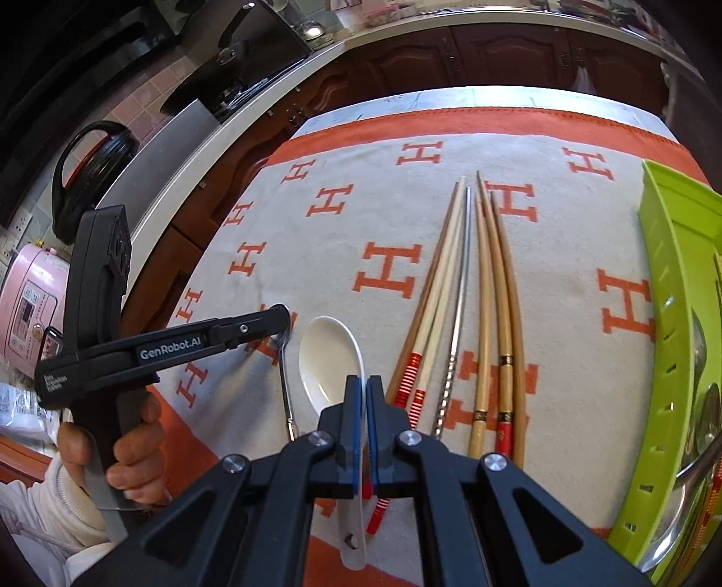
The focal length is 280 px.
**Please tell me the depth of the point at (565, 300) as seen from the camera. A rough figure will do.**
135 mm

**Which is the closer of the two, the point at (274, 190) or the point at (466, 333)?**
the point at (466, 333)

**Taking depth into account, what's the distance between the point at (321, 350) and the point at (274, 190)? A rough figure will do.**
289 mm

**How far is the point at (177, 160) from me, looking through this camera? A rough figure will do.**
372 mm

